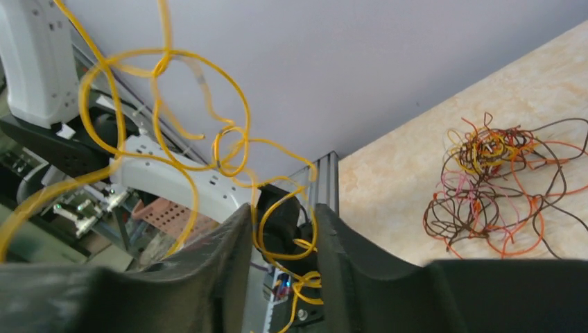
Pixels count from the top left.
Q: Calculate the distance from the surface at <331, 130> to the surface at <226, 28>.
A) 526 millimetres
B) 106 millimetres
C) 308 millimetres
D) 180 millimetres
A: C
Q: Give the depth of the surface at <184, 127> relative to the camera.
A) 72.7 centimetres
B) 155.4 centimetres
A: A
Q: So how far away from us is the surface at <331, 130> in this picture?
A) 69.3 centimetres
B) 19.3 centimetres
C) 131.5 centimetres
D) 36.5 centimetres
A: A
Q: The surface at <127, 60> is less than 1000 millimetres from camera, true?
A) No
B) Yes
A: B
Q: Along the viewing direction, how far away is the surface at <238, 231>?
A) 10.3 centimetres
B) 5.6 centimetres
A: A
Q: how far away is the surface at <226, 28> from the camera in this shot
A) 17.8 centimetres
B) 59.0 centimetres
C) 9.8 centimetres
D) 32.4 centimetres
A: B
